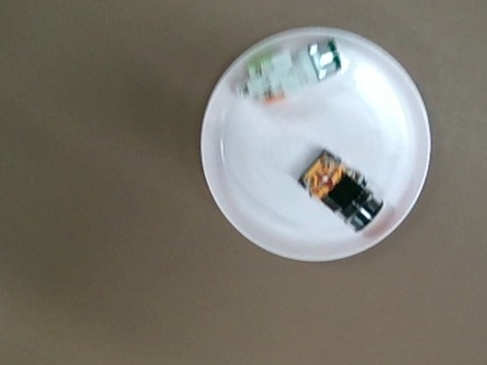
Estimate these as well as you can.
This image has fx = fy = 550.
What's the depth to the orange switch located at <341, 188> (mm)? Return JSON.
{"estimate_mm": 434}

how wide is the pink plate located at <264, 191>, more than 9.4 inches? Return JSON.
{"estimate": false}

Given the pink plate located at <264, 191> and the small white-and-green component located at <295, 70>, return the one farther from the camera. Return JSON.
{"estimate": "pink plate"}

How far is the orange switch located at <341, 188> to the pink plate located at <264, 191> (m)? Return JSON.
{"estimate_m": 0.069}

